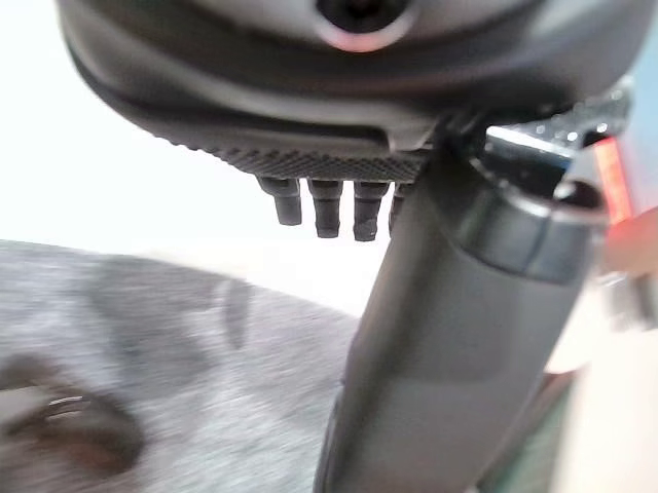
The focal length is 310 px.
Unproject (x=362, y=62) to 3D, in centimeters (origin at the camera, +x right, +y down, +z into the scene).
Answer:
(0.3, -2.7, 4.4)

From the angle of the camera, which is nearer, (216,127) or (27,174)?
(216,127)

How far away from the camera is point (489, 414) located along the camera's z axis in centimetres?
6.1

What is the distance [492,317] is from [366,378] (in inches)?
1.12

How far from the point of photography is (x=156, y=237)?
0.46m

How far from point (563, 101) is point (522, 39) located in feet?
0.04

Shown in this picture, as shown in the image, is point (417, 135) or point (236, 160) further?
point (236, 160)

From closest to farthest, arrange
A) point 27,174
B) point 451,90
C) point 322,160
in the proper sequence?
point 451,90
point 322,160
point 27,174

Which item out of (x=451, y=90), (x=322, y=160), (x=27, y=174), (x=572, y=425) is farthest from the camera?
(x=27, y=174)

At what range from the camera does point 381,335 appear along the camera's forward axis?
6.3 cm

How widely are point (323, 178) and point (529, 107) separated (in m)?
0.06

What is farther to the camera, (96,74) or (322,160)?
(322,160)

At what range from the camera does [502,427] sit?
0.06 meters

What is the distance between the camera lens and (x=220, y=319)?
49.3 centimetres

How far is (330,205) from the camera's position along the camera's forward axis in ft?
0.64

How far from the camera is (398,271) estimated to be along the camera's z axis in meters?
0.06

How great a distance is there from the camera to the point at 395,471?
0.07 meters

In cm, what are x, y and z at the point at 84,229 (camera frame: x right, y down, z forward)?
(-34.3, -3.8, 41.9)

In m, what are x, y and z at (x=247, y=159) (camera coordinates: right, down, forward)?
(-0.023, -0.024, 0.077)

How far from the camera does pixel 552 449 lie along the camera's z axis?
0.809 ft

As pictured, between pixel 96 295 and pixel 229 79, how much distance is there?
48.5 centimetres
